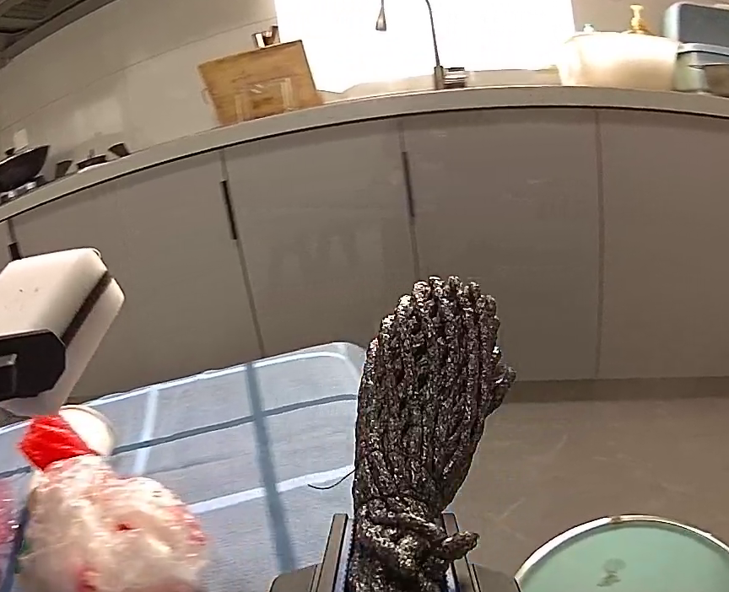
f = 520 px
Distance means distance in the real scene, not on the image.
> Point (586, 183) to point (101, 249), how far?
126.3 centimetres
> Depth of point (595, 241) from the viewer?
109.2 centimetres
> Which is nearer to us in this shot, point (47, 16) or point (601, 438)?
Point (601, 438)
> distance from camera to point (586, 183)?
105.5 centimetres
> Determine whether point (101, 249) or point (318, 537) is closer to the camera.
Point (318, 537)
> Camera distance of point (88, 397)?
156.7 centimetres
